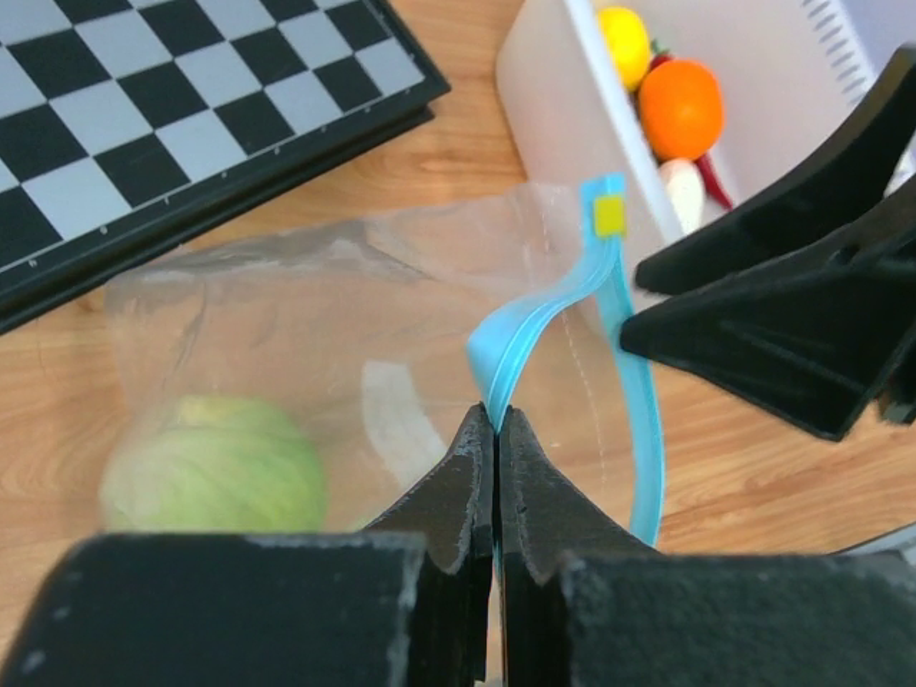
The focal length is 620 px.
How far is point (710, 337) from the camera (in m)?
0.203
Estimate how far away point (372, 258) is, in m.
0.423
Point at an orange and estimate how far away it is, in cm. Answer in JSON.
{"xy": [680, 103], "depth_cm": 49.9}
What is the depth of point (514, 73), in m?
0.469
